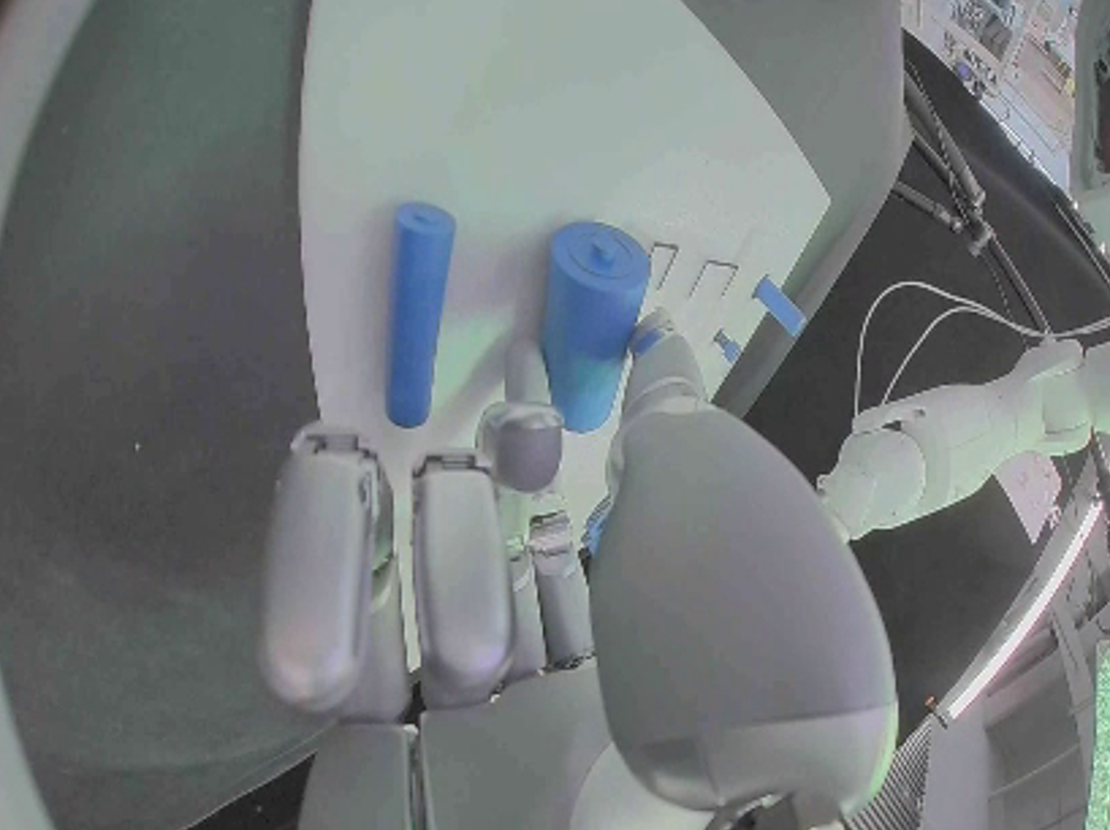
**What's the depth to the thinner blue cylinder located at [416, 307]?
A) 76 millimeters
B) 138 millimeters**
A)

